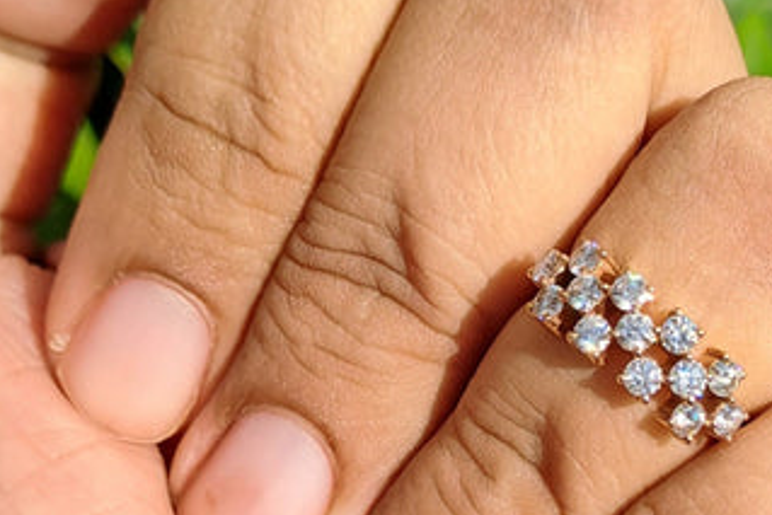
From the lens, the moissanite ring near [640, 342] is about 16.4 cm away.
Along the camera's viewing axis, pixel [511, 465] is 17.0 cm out.
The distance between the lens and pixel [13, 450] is 18.1 cm.
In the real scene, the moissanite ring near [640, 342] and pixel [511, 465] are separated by 1.4 cm, point to point.
